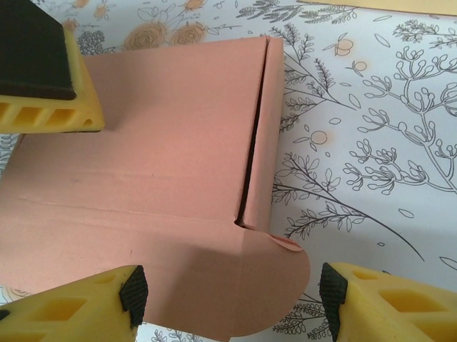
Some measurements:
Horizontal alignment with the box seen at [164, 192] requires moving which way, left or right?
left
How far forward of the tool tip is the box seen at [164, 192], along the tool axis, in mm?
31 millimeters
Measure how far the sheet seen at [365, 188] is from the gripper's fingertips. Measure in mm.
89 millimeters
